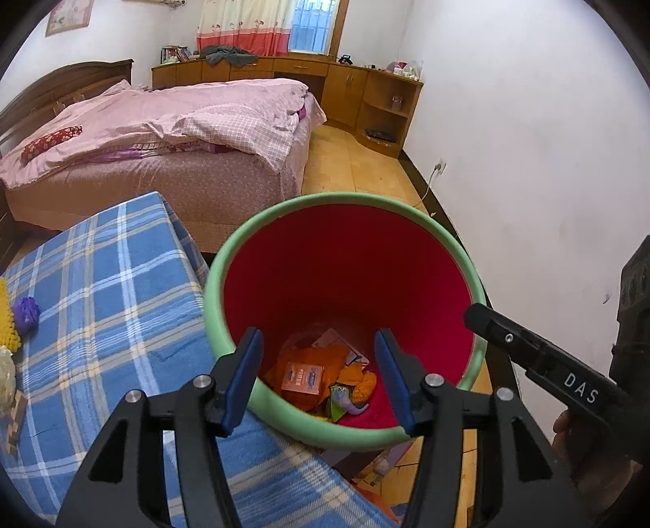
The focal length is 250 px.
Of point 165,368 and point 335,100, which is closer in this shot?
point 165,368

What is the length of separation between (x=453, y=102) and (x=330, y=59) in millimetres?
1885

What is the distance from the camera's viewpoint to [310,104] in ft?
4.793

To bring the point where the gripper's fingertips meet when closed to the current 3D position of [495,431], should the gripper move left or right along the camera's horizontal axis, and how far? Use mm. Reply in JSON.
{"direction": "right", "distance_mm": 53}

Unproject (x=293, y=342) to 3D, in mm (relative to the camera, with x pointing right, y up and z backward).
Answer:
(-45, -116, -383)

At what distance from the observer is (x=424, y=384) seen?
7.3 cm

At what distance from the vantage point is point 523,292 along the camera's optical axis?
0.690 m

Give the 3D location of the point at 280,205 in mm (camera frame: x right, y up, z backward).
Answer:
(-41, 62, -238)

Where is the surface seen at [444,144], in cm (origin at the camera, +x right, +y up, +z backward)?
(78.6, 80.0, -132.1)

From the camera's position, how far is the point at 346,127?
97.56 inches

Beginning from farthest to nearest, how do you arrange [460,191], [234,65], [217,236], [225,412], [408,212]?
[234,65], [460,191], [217,236], [408,212], [225,412]

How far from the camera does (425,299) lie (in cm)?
27.5

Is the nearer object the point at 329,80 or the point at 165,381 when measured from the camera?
the point at 165,381

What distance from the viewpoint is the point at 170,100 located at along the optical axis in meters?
1.025

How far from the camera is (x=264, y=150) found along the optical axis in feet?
1.933

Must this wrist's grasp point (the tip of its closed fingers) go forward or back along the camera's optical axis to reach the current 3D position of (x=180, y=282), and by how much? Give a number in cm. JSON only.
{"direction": "forward", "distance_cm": 5.9}

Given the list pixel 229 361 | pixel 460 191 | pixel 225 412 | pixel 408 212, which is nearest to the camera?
pixel 225 412

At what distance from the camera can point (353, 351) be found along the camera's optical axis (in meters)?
0.386

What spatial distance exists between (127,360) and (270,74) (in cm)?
303.0

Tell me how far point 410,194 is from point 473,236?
712 mm

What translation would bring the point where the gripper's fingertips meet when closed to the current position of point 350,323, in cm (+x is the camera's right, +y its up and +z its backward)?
(4.6, -5.4, -26.7)

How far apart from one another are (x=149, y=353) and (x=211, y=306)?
0.215 ft

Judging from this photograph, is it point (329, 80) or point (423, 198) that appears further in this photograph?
point (329, 80)

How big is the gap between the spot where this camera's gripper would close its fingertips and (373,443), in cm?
7.3

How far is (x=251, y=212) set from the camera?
67.7 cm

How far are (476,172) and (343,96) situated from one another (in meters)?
1.931

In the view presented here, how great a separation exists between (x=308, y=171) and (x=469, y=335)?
1613mm
